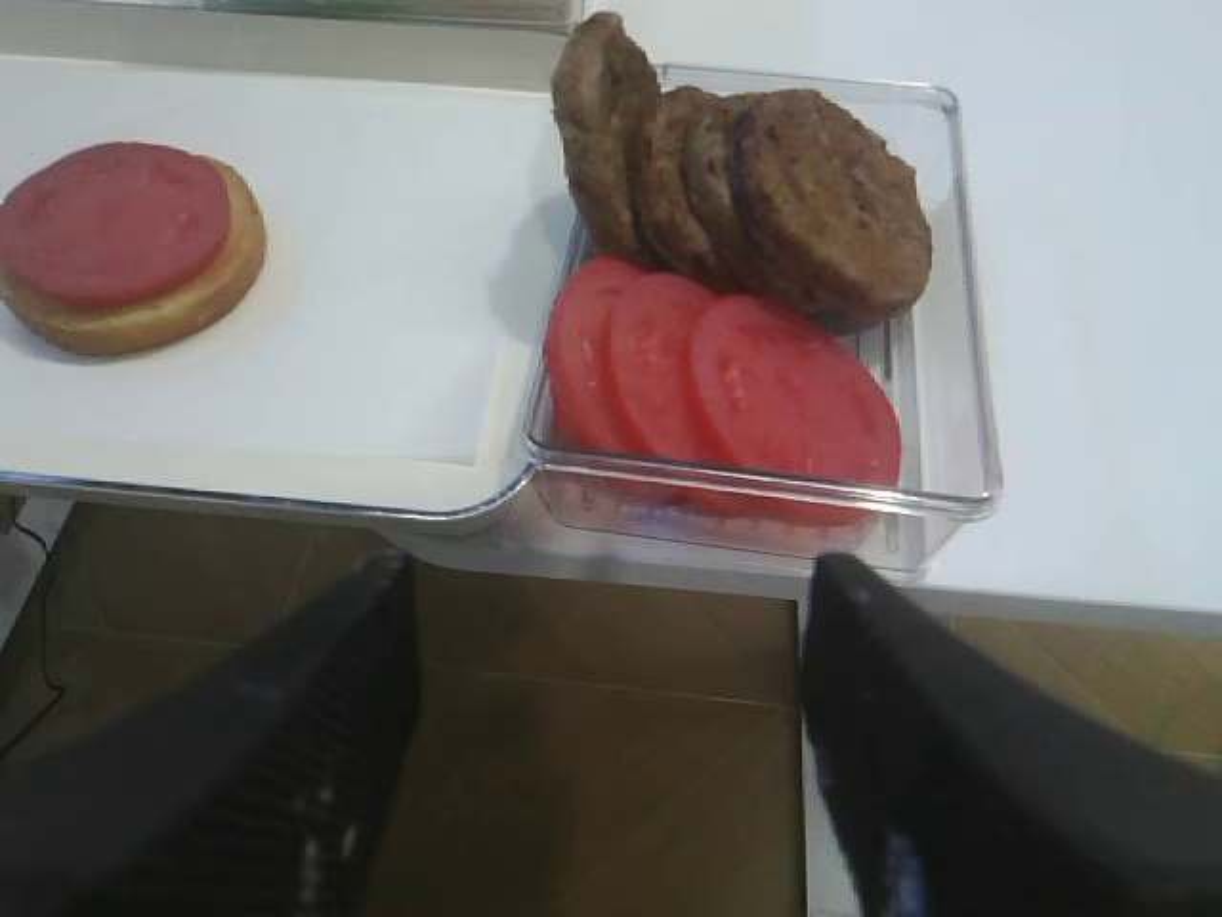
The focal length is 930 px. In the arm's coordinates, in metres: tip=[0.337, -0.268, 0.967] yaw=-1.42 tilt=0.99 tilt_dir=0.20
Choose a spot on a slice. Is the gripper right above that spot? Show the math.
Slice: pixel (787, 402)
Spot straight below the gripper: (651, 854)
Gap right in the image: about 0.047 m
Gap up in the image: about 0.126 m
Image right, in the arm's axes = (cos(yaw), sin(yaw)) = (cos(-1.42), sin(-1.42)) = (0.150, -0.989)
Image up, in the arm's axes = (-sin(yaw), cos(yaw)) = (0.989, 0.150)
Move = gap right * image right + gap up * image up = 0.047 * (0.150, -0.989) + 0.126 * (0.989, 0.150) = (0.132, -0.028) m
New position = tip + move = (0.337, -0.268) + (0.132, -0.028) = (0.469, -0.296) m
Length of the move = sqrt(0.132^2 + (-0.028)^2) = 0.135 m
Lined up (within 0.02 m)? 0.135 >= 0.02, so no
